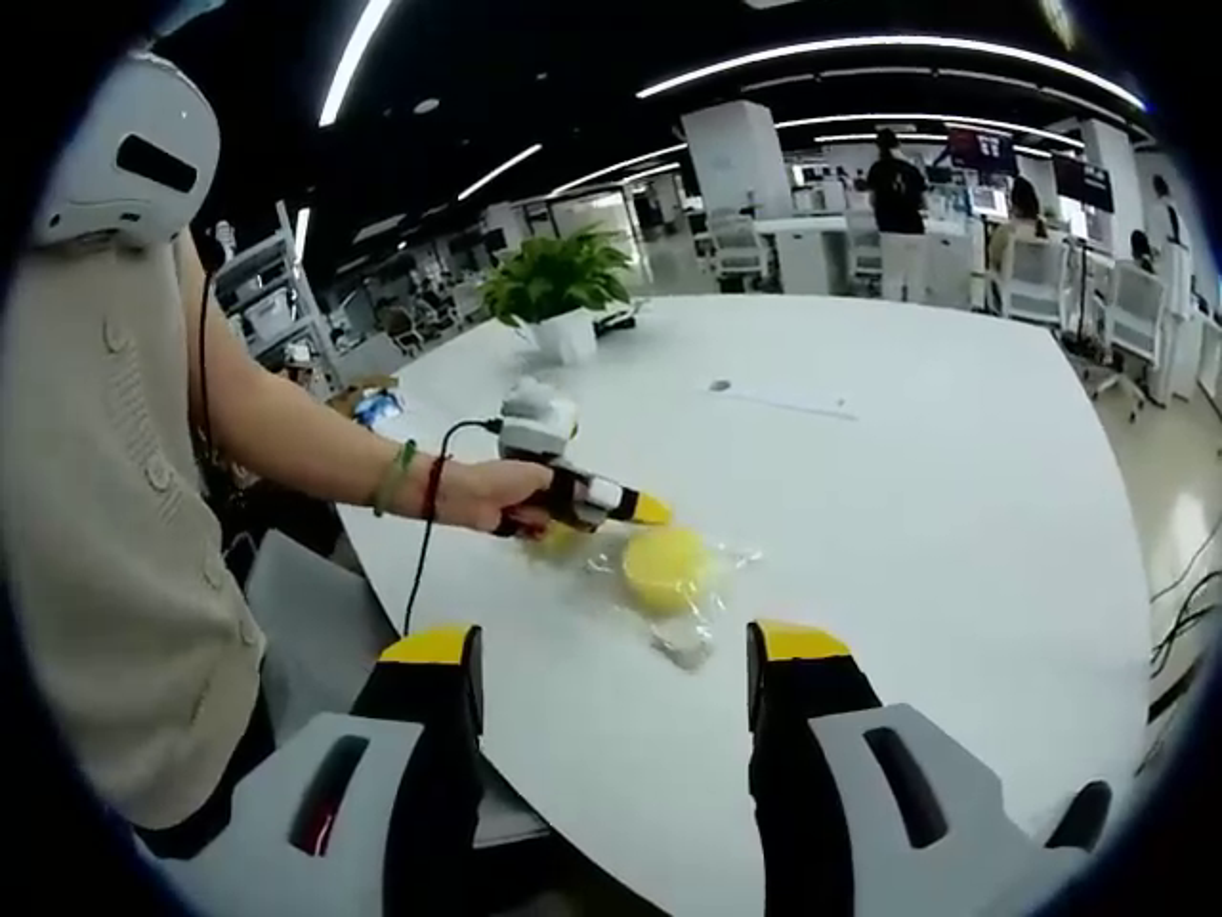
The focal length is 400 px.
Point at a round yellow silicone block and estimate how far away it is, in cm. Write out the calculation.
Position in the image: (663, 558)
Endpoints: (625, 572), (705, 572)
Apparent span = 705 - 625 = 80 px
Real span ≈ 7.1 cm
Distance = focal length × real span / apparent span = 400 × 7.1 / 80 = 35.5 cm
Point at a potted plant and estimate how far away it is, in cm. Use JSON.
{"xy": [558, 281], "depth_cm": 84.6}
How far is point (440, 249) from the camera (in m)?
5.13
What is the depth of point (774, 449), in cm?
48.6
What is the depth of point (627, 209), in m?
5.22
